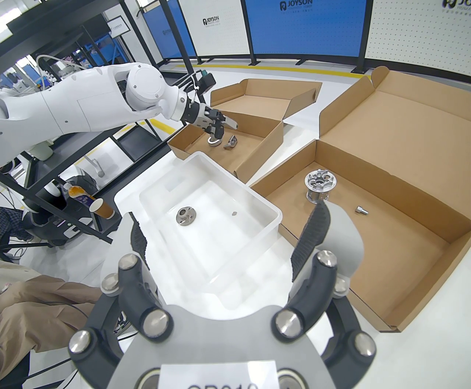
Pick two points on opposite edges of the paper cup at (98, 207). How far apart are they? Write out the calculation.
Real size ≈ 11.4 cm
Endpoints: (93, 202), (110, 218)
Size in pixels = sqrt((110 - 93)^2 + (218 - 202)^2) = 23 px
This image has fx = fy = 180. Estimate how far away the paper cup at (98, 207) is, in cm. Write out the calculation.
Depth = focal length * real size / size in pixels = 180 * 11.4 / 23 = 89.2 cm
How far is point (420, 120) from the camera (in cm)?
32.9
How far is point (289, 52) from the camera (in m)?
1.92
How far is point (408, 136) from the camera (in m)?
0.33
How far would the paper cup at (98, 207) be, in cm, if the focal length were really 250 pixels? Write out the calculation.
Depth = focal length * real size / size in pixels = 250 * 11.4 / 23 = 123.9 cm
